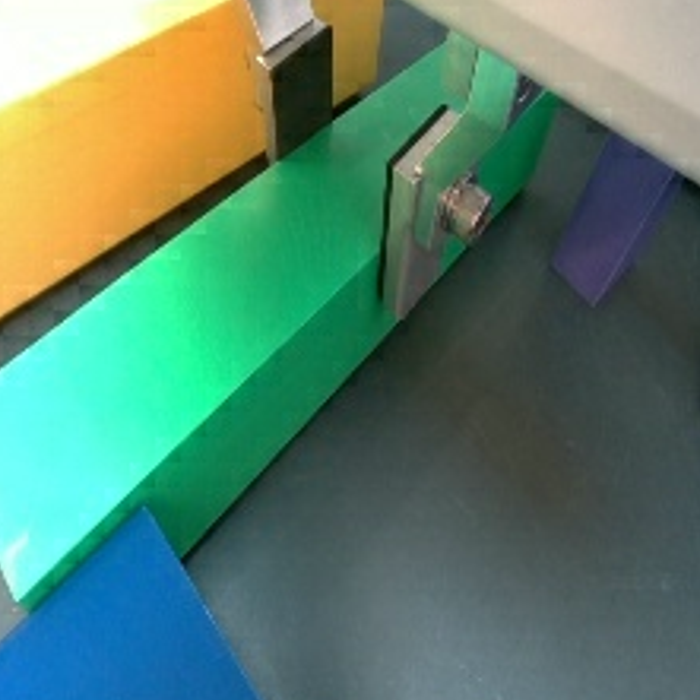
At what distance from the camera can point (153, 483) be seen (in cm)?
10.7

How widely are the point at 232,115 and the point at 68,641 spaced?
0.444 feet

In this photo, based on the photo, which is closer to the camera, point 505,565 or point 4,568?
point 4,568

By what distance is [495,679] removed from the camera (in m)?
0.125

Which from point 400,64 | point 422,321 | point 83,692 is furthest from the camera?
point 400,64

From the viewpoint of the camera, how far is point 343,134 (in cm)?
16.5

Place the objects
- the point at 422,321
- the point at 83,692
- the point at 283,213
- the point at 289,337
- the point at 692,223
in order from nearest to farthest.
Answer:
the point at 83,692 < the point at 289,337 < the point at 283,213 < the point at 422,321 < the point at 692,223

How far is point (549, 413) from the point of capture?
161mm

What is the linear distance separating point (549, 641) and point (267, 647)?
7.2 centimetres

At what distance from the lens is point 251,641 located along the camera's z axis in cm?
12.2

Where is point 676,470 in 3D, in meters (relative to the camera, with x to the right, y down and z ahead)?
(0.100, 0.028, 0.157)

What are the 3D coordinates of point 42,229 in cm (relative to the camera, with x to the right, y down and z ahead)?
(-9.4, -2.8, 14.5)

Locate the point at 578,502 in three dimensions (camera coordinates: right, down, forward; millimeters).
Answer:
(67, 33, 149)

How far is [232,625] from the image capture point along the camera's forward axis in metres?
0.123

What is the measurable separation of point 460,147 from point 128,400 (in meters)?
0.093

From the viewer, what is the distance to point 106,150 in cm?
14.7

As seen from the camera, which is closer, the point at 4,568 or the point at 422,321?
the point at 4,568

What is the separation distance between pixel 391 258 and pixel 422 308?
0.127 feet

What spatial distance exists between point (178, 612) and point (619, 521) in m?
0.123

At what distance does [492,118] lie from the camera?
0.124 m

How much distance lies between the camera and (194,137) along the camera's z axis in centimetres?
16.8

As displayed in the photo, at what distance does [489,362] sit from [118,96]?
0.434 feet
